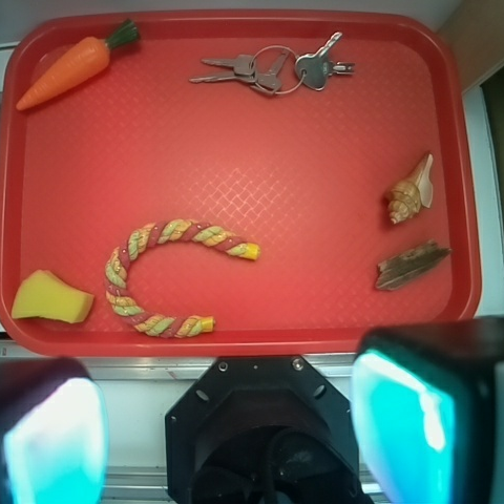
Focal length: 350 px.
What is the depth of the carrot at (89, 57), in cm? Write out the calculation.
Physical size ≈ 12.9 cm
Edges: (16, 104), (137, 27)
Size in the image = √((137 − 16)² + (104 − 27)²) = 143 px
Distance from the camera = focal length × physical size ÷ size in the image = 350 × 12.9 ÷ 143 = 31.6 cm
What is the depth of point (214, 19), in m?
0.31
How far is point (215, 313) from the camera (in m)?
0.29
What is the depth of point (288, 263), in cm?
29.8
